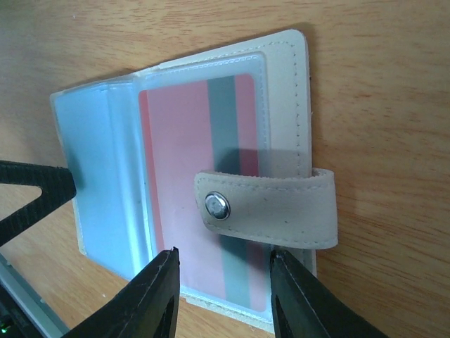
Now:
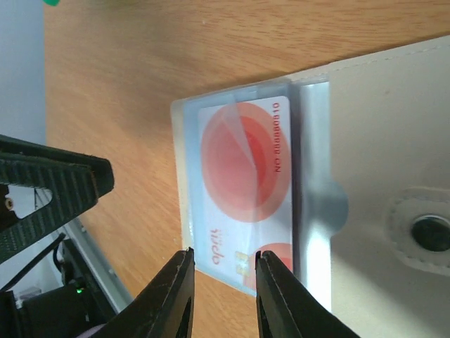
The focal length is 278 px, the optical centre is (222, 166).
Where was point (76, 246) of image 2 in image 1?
[1, 283]
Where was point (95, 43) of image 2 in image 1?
out of view
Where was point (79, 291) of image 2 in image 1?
[4, 331]
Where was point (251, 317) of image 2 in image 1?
hidden
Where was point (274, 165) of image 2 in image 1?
moved
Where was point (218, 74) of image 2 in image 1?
[94, 66]
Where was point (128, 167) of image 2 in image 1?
hidden
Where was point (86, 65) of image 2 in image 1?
out of view
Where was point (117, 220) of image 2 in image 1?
[34, 241]
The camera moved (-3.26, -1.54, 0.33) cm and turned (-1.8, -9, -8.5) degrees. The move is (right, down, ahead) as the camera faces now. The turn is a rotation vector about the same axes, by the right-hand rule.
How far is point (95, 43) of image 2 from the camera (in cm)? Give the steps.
Same point in image 1: out of view, so can't triangulate
Estimated depth ≈ 25.9 cm
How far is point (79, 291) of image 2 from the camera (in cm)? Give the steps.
Same point in image 1: (4, 331)
Lens distortion: small
With the camera's turn undone = (4, 331) rotated by (1.8, 9, 8.5) degrees = (52, 276)
Shift in x = 52 − 79 = -27 px
Pixels from centre = 52 − 222 = -170 px
Depth = (focal length × move right − pixels from centre × move ahead) ÷ shift = (278 × (-3.26) − (-170) × 0.33) ÷ (-27) = (-906.28 − (-56.1)) ÷ (-27) = -850.18 ÷ (-27) = 31.5 cm
